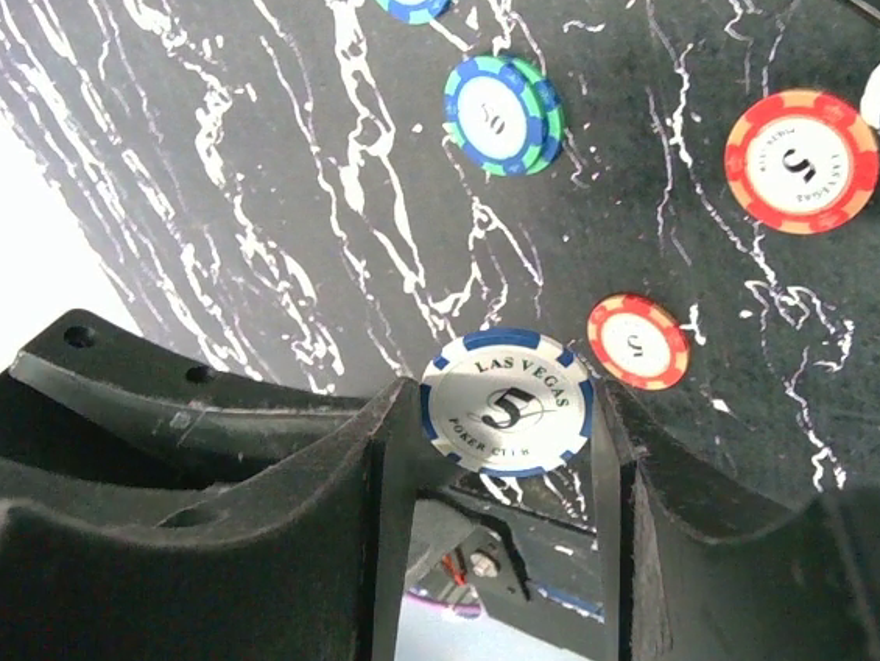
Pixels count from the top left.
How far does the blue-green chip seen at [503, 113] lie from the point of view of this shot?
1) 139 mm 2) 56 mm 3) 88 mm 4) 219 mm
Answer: 4) 219 mm
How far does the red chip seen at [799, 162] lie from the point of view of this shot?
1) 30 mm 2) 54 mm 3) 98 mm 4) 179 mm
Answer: 4) 179 mm
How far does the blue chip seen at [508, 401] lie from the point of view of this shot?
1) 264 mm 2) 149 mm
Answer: 2) 149 mm
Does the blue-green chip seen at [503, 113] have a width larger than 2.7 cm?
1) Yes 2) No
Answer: 1) Yes
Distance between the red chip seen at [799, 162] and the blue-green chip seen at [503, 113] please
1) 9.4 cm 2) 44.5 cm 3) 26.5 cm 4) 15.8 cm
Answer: 1) 9.4 cm
